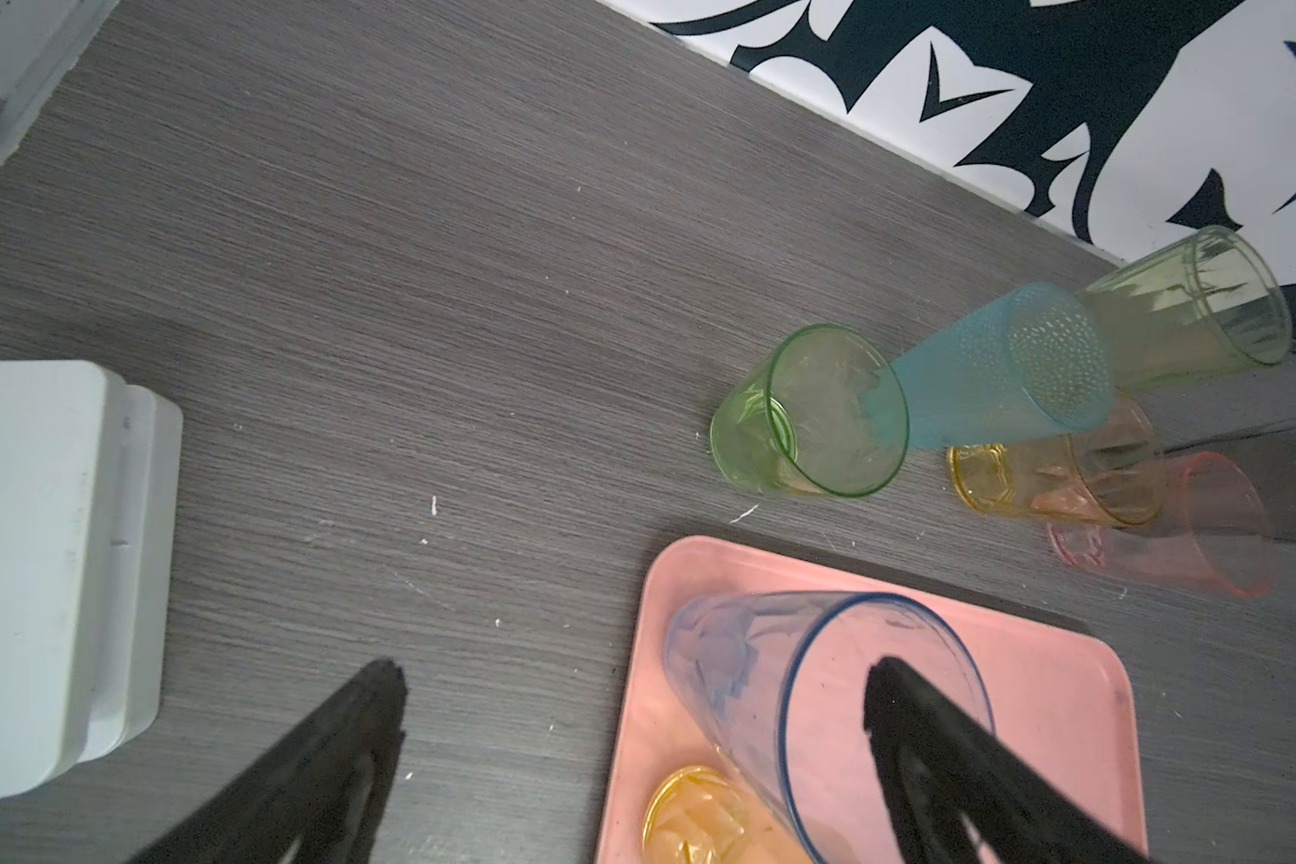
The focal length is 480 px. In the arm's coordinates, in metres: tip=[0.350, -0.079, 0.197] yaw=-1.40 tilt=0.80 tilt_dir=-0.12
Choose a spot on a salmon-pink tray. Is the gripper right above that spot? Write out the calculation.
Salmon-pink tray: pixel (1057, 682)
Going straight down, the gripper lands at: (530, 615)
Error right in the image ≈ 0.380 m
Error up in the image ≈ -0.053 m
Image right, in the arm's axes = (cos(yaw), sin(yaw)) = (cos(-1.40), sin(-1.40)) = (0.170, -0.985)
Image up, in the arm's axes = (-sin(yaw), cos(yaw)) = (0.985, 0.170)
Move = error right · image right + error up · image up = 0.380 · (0.170, -0.985) + (-0.053) · (0.985, 0.170) = (0.012, -0.383) m
New position = tip + move = (0.350, -0.079) + (0.012, -0.383) = (0.362, -0.462) m
Length of the move = √(0.012² + (-0.383)²) = 0.383 m
Lined up (within 0.02 m)? 0.383 ≥ 0.02, so no
